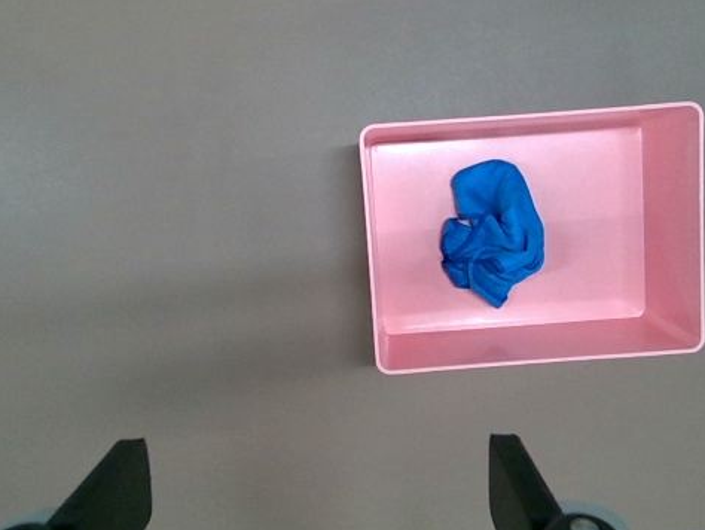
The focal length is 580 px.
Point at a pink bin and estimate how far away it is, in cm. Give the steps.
Pixel: (613, 174)
Endpoints: (369, 250), (703, 226)
Size in pixels = sqrt((703 - 369)^2 + (250 - 226)^2) = 335 px
Physical size: about 33.2 cm
Depth = focal length * physical size / size in pixels = 580 * 33.2 / 335 = 57.5 cm
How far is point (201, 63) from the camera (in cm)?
62.8
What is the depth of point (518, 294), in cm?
64.9
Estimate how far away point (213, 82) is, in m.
0.63
